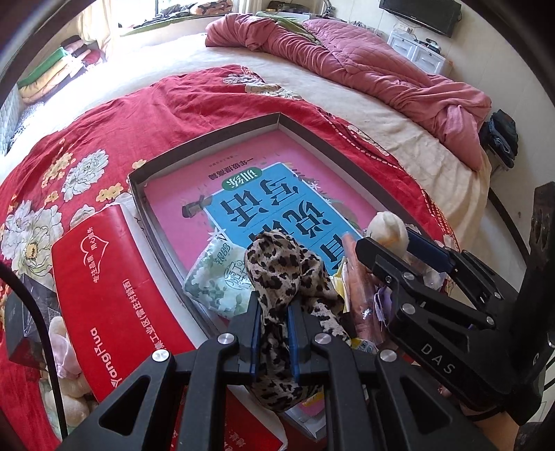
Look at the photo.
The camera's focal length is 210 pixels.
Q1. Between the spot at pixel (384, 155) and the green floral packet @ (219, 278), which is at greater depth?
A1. the spot at pixel (384, 155)

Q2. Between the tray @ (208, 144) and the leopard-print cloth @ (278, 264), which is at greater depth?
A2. the tray

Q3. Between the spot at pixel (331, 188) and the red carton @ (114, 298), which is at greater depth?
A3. the spot at pixel (331, 188)

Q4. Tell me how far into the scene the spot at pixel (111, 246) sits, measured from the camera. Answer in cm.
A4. 9.6 centimetres

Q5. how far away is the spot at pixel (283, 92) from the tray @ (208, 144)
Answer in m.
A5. 0.274 metres

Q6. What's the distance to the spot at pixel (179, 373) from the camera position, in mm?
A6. 62 millimetres

